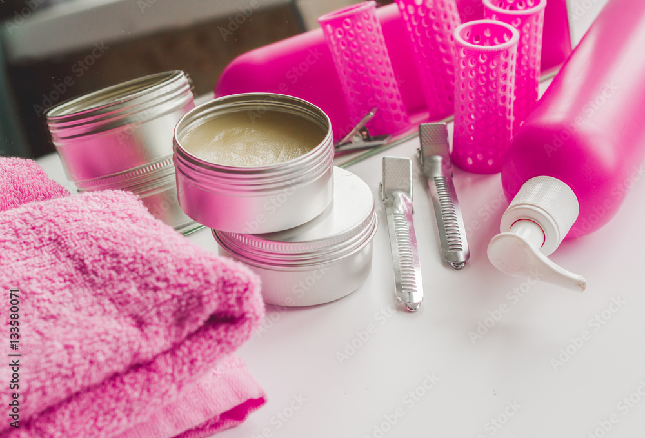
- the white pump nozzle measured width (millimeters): 30
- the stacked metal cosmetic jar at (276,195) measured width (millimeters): 69
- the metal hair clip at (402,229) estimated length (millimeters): 81
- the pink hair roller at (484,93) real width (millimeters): 32
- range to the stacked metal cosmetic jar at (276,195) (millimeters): 304
